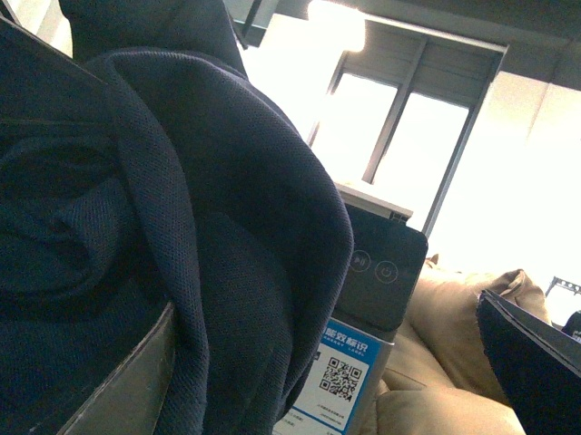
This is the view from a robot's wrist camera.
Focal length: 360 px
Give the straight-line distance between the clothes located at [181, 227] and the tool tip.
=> 4.3 centimeters.
